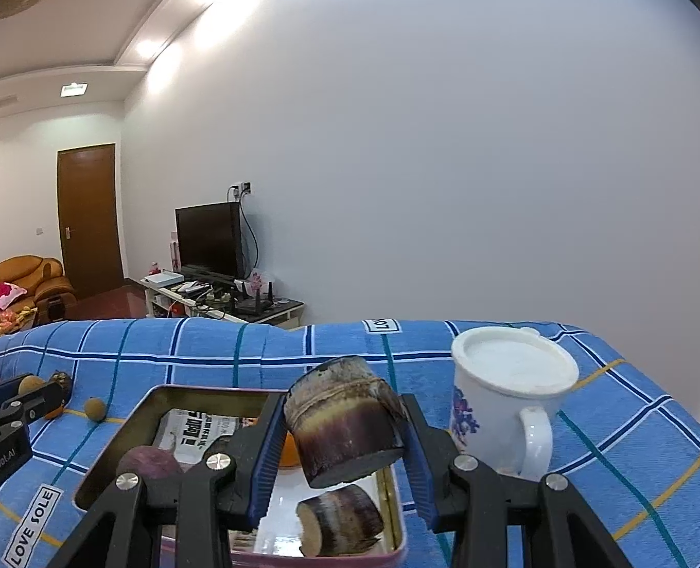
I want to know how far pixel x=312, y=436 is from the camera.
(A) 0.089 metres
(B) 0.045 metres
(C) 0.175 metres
(A) 0.089 metres
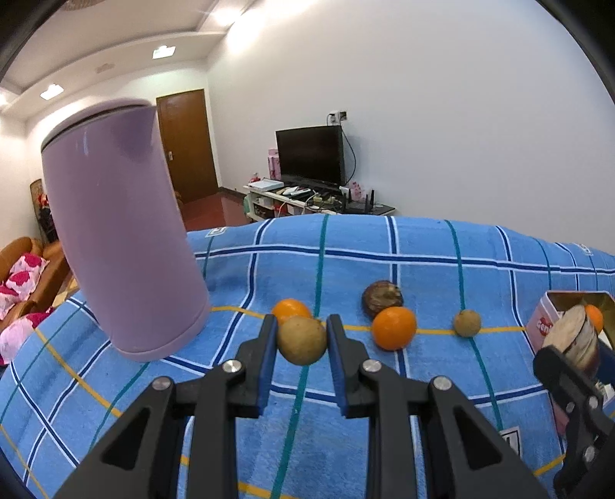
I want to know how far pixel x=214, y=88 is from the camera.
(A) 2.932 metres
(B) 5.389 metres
(A) 2.932 metres
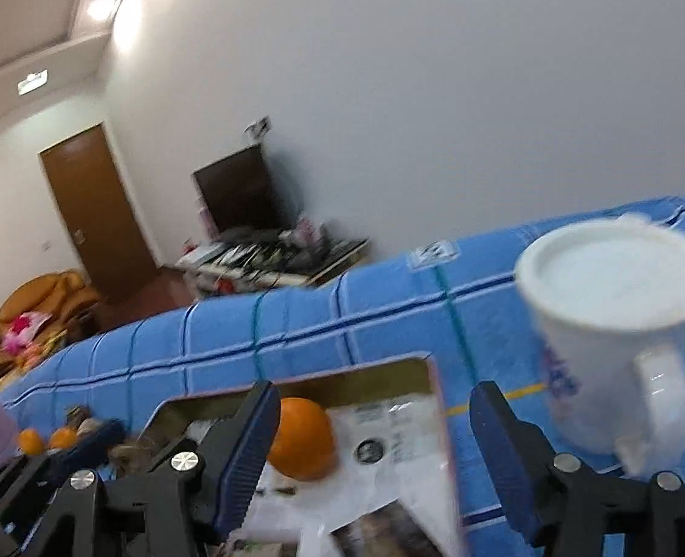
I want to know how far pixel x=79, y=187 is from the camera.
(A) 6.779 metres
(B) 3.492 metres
(B) 3.492 metres
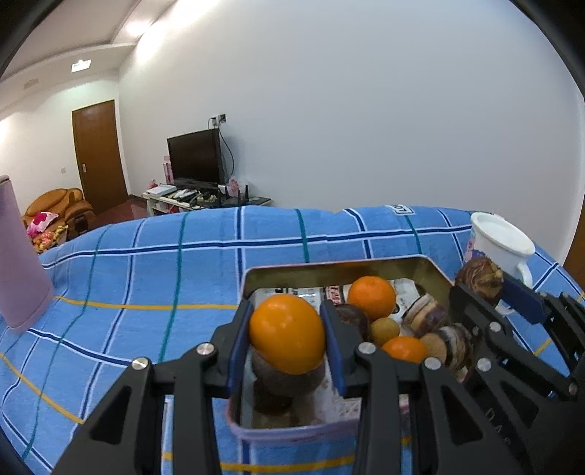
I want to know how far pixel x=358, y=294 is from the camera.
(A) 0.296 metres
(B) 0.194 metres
(B) 0.194 metres
